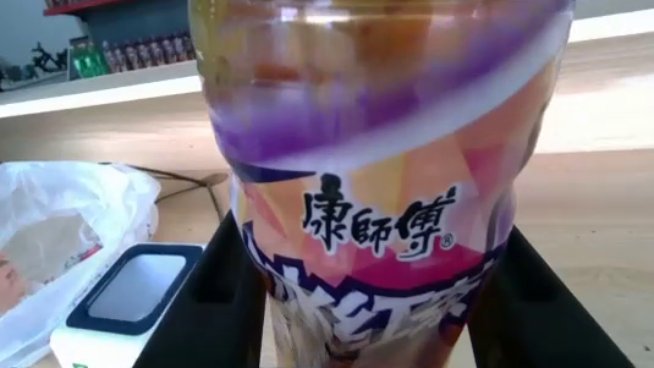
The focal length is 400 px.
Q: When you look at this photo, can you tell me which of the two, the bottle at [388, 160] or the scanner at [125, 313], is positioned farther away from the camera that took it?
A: The scanner
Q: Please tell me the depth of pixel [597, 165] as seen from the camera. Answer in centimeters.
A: About 45.5 cm
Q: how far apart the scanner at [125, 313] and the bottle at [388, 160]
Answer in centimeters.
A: About 31.5 cm
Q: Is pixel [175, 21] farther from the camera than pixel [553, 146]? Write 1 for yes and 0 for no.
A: 1
